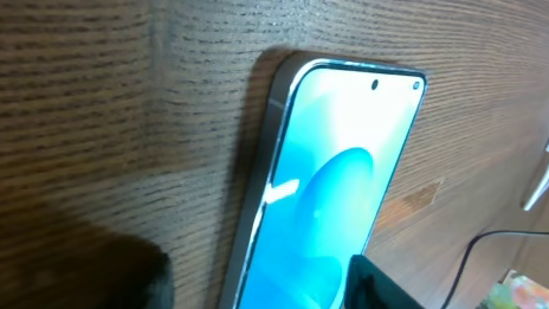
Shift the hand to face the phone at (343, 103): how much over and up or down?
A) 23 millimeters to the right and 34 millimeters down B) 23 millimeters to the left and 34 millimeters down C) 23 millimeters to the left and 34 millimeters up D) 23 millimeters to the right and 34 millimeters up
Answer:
D)
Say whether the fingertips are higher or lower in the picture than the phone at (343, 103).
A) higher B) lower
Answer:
B)
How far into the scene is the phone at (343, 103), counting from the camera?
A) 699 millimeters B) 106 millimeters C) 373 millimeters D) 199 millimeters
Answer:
B)
